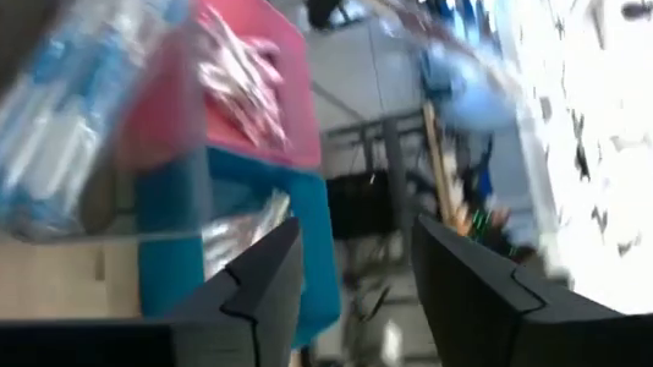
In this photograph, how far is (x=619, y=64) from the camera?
3234 millimetres

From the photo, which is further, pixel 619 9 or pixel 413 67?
pixel 413 67

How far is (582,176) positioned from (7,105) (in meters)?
3.872

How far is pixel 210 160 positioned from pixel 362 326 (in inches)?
119.45

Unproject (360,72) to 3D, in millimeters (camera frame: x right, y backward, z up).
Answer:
(366, -4296, 1201)

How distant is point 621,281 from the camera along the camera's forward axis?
10.474ft

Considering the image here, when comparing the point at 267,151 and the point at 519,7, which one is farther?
the point at 519,7

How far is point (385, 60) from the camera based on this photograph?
4.579 meters

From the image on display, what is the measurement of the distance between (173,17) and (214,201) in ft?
0.613

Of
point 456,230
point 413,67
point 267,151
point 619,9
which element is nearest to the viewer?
point 267,151

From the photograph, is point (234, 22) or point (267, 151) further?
point (267, 151)

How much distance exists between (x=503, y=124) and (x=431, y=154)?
102.1cm

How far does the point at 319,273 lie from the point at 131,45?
0.348m

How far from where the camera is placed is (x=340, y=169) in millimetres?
3291

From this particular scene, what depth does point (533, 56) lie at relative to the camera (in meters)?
3.541

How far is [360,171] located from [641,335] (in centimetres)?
301.4

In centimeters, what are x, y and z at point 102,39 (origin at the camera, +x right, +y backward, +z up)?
(-13.6, -23.9, 8.7)

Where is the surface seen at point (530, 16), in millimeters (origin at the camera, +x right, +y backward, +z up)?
(1869, -3572, 1530)

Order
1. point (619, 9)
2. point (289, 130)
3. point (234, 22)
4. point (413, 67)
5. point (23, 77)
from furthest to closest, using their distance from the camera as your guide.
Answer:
1. point (413, 67)
2. point (619, 9)
3. point (289, 130)
4. point (234, 22)
5. point (23, 77)

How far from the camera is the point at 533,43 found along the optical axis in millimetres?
3541

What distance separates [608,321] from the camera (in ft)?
0.137

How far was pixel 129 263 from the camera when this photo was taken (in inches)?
12.02

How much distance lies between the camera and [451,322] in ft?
0.266
